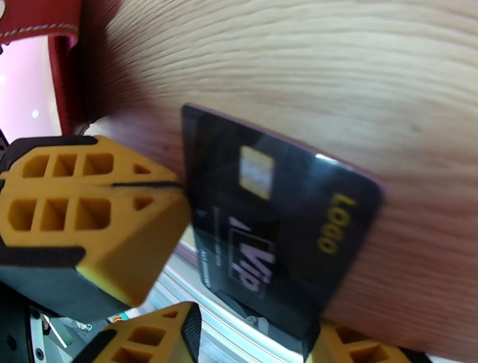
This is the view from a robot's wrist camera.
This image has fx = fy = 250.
### Teleop question: on the wrist feed, do I drive up or down to aim at the dark credit card at (280, 227)? Return JSON.
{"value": "up"}

### sideways move needed to align with the dark credit card at (280, 227)? (in centimeters) Return JSON. Count right as positive.
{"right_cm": 0.5}

